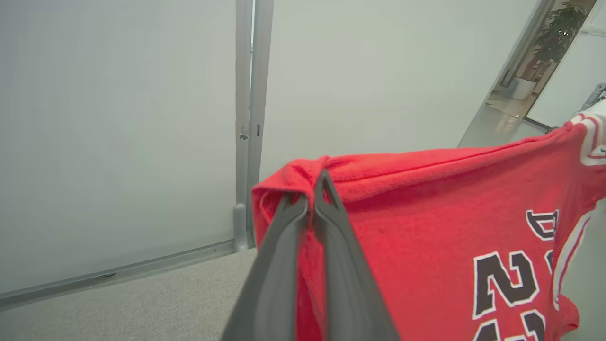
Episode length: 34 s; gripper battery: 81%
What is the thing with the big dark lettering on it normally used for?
wearing on the body
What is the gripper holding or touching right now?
a red piece of clothing
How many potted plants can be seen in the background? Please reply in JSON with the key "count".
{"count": 1}
What's the distance to the metal skirting strip at (119, 270) from the camera position, in millimeters? A rough figure will do.
655 millimetres
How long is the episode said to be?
The episode is said to be 34 seconds long.
